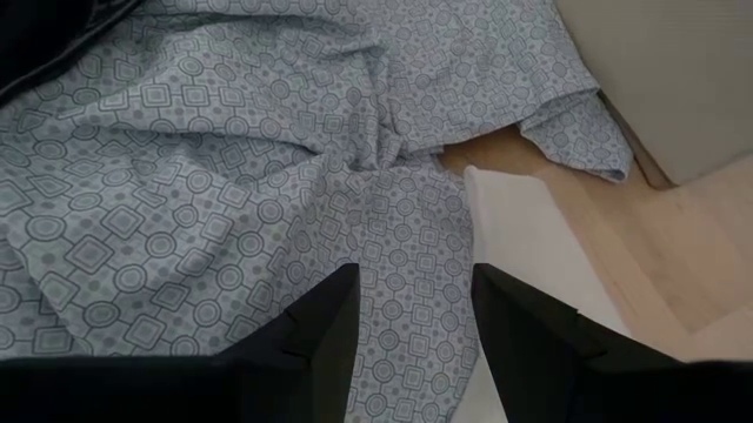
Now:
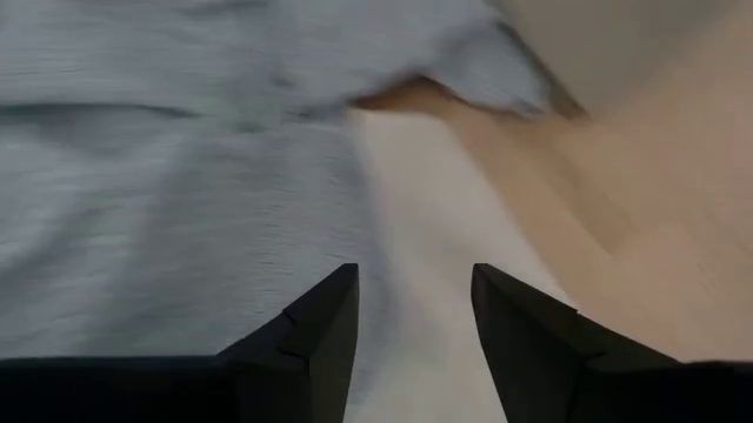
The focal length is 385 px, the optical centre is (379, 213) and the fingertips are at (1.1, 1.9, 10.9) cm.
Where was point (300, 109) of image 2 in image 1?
[406, 154]
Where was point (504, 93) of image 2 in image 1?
[590, 155]
